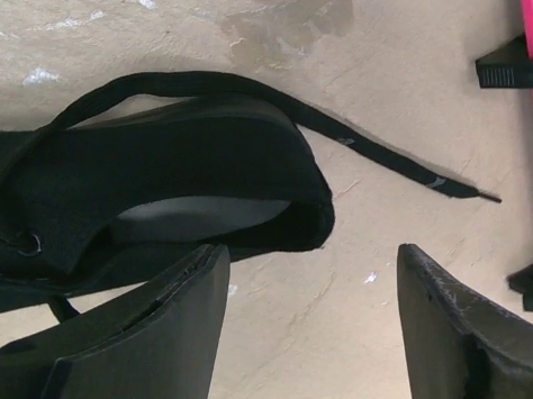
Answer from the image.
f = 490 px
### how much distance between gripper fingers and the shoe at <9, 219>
9.9 centimeters

